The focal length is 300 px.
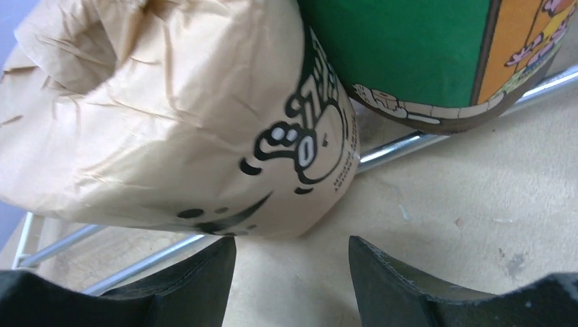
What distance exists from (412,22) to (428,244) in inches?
4.34

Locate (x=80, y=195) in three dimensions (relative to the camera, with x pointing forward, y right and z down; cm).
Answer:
(6.7, -4.9, 0.6)

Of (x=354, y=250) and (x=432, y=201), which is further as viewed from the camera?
(x=432, y=201)

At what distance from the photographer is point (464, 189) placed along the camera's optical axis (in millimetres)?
153

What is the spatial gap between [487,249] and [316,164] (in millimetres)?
95

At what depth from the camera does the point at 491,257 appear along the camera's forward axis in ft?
0.445

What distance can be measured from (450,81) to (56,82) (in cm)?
12.7

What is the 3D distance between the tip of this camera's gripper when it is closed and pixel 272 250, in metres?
0.048

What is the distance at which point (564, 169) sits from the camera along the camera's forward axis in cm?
13.6

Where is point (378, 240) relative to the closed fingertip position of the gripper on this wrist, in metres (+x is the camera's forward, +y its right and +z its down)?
(0.016, 0.049, 0.004)

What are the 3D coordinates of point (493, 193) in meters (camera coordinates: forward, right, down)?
(0.146, 0.099, 0.013)

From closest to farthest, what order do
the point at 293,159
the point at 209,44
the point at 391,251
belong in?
the point at 209,44
the point at 293,159
the point at 391,251

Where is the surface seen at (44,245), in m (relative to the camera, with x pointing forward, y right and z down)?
(0.292, -0.250, 0.078)

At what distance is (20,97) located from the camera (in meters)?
0.091

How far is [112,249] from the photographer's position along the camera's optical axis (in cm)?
26.2

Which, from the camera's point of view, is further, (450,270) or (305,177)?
(450,270)

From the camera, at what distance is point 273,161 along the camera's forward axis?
0.306 feet

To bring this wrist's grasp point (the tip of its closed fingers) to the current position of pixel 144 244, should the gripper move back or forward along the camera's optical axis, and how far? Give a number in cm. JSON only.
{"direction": "forward", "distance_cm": 10.0}

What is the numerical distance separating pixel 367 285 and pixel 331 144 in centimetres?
5.3

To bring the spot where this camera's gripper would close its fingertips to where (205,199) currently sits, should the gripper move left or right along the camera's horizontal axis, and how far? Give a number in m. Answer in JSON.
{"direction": "left", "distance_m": 0.023}

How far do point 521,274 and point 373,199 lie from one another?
0.074 meters

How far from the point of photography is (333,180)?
0.129 metres

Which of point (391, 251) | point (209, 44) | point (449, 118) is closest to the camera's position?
point (209, 44)

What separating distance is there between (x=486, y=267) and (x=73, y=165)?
0.534 feet

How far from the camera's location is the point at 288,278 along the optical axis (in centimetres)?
17.7

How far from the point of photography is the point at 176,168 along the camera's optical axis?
0.070 m

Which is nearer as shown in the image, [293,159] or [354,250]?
[293,159]
